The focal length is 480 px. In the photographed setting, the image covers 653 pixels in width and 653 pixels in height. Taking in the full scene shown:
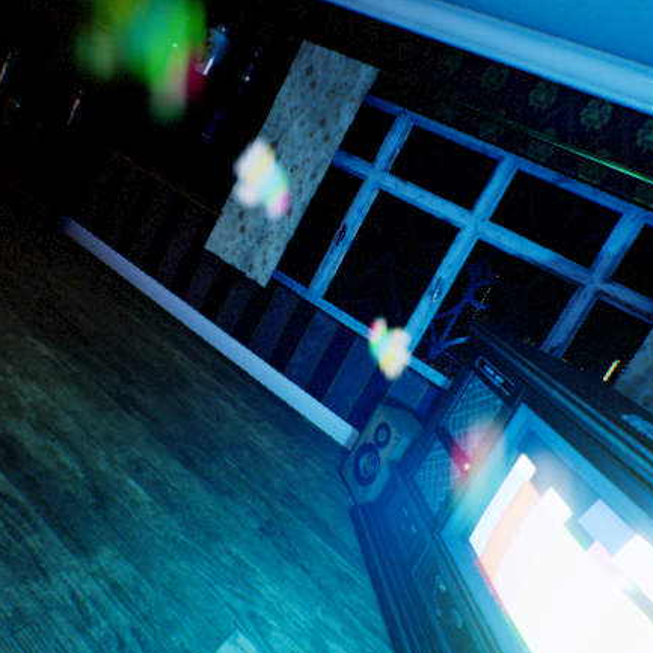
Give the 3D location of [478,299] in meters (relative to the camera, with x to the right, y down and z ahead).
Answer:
(5.33, -1.01, 16.74)

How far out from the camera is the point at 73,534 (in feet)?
6.64

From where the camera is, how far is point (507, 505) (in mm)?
2241

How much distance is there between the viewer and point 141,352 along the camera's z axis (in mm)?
3562

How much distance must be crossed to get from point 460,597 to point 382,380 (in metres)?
1.68

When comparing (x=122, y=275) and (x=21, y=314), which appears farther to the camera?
(x=122, y=275)

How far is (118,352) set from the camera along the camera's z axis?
3.41 metres

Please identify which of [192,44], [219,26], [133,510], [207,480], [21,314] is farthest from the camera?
[192,44]

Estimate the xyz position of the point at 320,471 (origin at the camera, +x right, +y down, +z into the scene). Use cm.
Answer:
(-4, 94, 333)

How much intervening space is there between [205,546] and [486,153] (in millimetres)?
3017

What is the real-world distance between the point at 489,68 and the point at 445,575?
3.13 meters

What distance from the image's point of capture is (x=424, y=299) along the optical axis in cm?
362

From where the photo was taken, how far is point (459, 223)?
137 inches

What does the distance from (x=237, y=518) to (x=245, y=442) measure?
674 mm

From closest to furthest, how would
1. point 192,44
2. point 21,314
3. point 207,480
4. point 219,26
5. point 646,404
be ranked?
point 207,480 < point 646,404 < point 21,314 < point 219,26 < point 192,44

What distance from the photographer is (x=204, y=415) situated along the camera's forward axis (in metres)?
3.24

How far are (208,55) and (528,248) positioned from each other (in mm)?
3000

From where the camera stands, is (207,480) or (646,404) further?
(646,404)

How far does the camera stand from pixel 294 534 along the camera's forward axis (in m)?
2.66

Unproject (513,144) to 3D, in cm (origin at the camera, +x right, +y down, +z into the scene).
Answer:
(129, -126, 318)

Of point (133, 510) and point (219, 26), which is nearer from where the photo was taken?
point (133, 510)

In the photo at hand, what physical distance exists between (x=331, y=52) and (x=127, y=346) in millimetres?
2714

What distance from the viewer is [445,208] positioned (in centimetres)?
349
